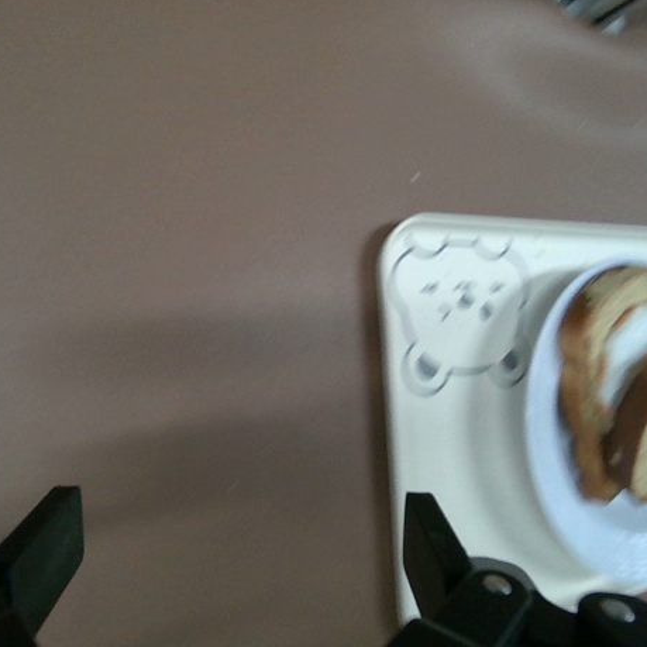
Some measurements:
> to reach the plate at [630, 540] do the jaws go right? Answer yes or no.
Yes.
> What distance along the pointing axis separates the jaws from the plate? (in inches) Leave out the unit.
8.5
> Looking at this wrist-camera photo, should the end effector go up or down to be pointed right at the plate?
down
